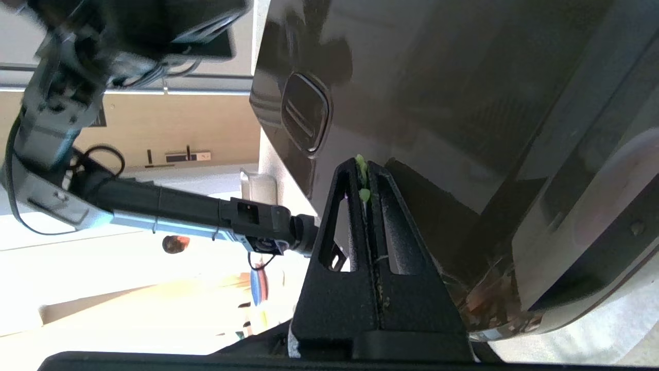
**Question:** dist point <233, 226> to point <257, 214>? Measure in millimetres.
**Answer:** 52

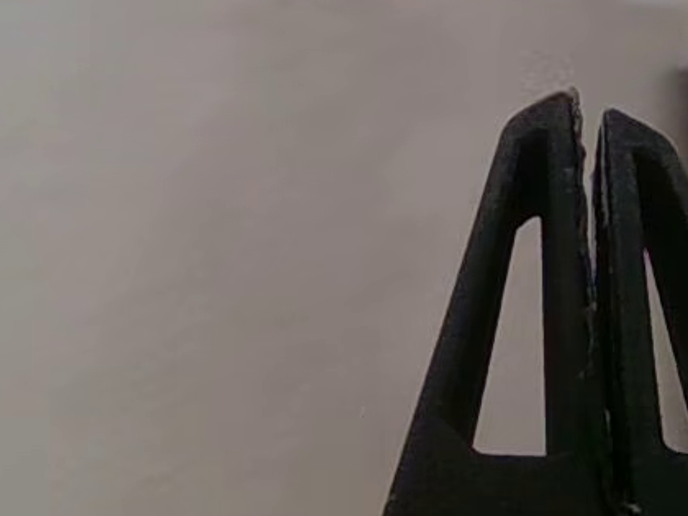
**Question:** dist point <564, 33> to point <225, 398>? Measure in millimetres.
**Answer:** 282

